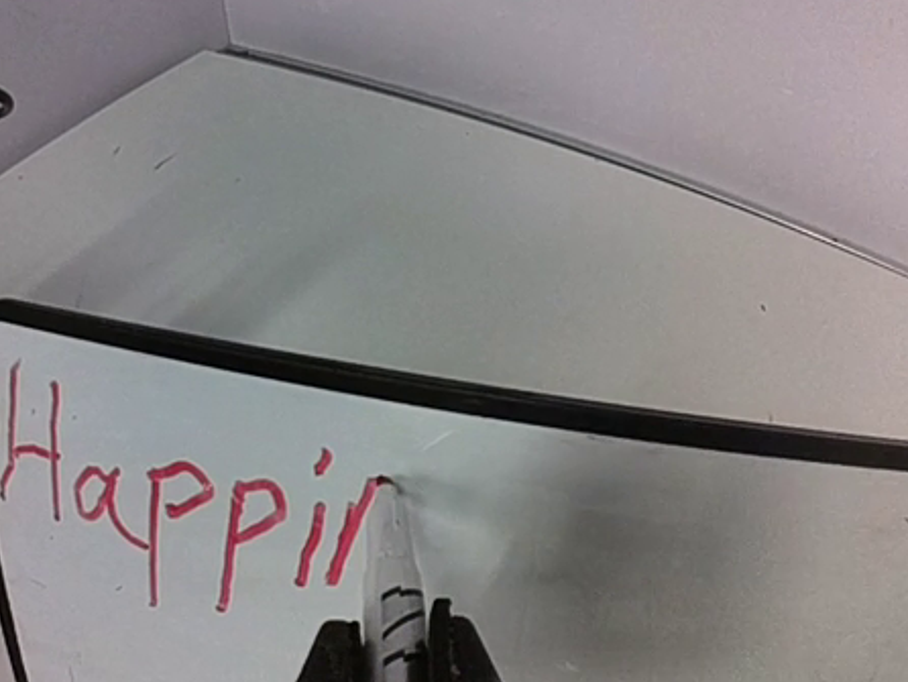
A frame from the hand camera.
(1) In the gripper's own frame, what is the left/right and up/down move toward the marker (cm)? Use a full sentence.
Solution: The in-plane displacement between the gripper axis and the marker amounts to 0.2 centimetres left and 0.5 centimetres up.
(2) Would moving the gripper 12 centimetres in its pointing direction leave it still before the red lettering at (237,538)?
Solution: no
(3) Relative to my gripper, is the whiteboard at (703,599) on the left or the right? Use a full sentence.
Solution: Compared with the jaws, the whiteboard is off to the right.
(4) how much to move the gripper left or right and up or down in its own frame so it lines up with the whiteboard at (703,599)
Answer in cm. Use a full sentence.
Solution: In the gripper's own frame, pointing the fingers straight at the whiteboard at (703,599) calls for a shift of 6.4 centimetres right and 2.8 centimetres down.
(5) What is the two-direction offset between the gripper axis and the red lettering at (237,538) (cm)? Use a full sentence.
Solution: To line the gripper up with the red lettering at (237,538) in its own frame, it should move 3.9 centimetres left and 3.5 centimetres down.
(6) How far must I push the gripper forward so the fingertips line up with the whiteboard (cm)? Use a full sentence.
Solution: Along the tool axis, the whiteboard sits beyond the tool tip by 2.6 centimetres.
